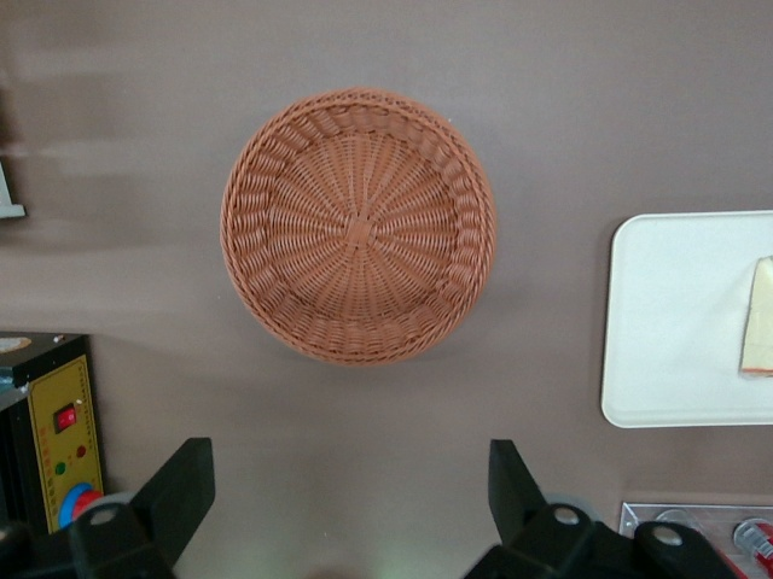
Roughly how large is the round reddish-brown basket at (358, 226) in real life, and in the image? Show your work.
Real size: about 29.1 cm
Edges: (358, 88), (358, 364)
Size in the image = 364 - 88 = 276 px
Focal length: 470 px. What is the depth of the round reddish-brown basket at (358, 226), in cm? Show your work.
Distance = focal length * real size / size in the image = 470 * 29.1 / 276 = 49.6 cm
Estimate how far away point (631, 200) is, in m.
0.536
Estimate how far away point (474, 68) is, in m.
0.511
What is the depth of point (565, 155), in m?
0.527
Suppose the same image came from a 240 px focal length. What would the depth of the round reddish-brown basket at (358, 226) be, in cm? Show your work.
Distance = focal length * real size / size in the image = 240 * 29.1 / 276 = 25.3 cm
